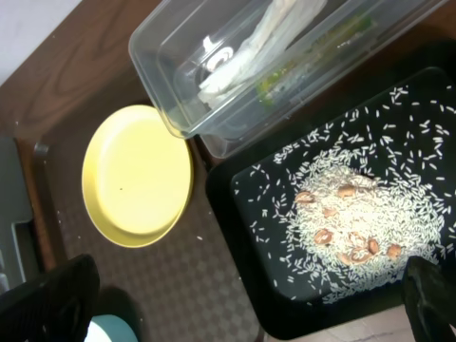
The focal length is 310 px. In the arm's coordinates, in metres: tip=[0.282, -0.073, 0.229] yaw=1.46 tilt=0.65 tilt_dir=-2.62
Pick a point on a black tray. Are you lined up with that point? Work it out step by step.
Black tray: at (444, 65)
Spot straight below the gripper: (342, 223)
Offset right in the picture ~ 0.092 m
Offset up in the picture ~ 0.145 m
Picture right, in the arm's axes = (cos(yaw), sin(yaw)) = (cos(1.46), sin(1.46)) = (0.111, 0.994)
Picture up, in the arm's axes = (-sin(yaw), cos(yaw)) = (-0.994, 0.111)
Move = offset right * picture right + offset up * picture up = 0.092 * (0.111, 0.994) + 0.145 * (-0.994, 0.111) = (-0.134, 0.108) m
New position = tip + move = (0.282, -0.073) + (-0.134, 0.108) = (0.148, 0.035) m
Distance to move = sqrt((-0.134)**2 + 0.108**2) = 0.172 m
Lined up (within 0.02 m)? 0.172 >= 0.02, so no
